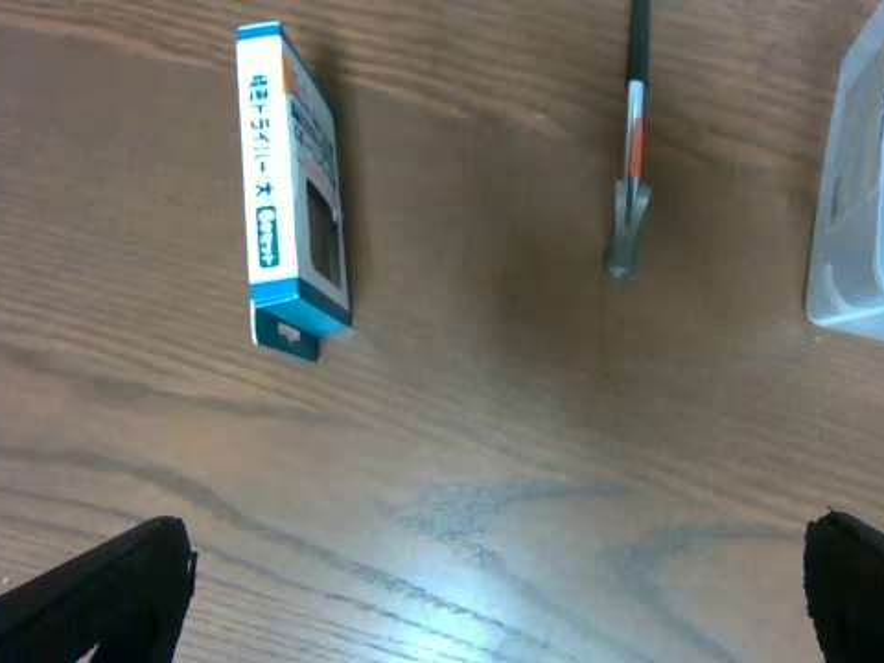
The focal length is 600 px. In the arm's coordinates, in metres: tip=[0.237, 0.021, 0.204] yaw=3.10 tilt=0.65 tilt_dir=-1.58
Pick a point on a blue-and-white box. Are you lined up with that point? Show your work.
Blue-and-white box: pixel (299, 293)
Spot straight below the gripper: (519, 478)
Offset right in the image: about -0.091 m
Offset up in the image: about 0.078 m
Image right, in the arm's axes = (cos(yaw), sin(yaw)) = (cos(3.10), sin(3.10)) = (-0.999, 0.042)
Image up, in the arm's axes = (-sin(yaw), cos(yaw)) = (-0.042, -0.999)
Move = offset right * image right + offset up * image up = -0.091 * (-0.999, 0.042) + 0.078 * (-0.042, -0.999) = (0.088, -0.082) m
New position = tip + move = (0.237, 0.021) + (0.088, -0.082) = (0.325, -0.061) m
Distance to move = sqrt(0.088^2 + (-0.082)^2) = 0.120 m
Lined up (within 0.02 m)? 0.120 >= 0.02, so no
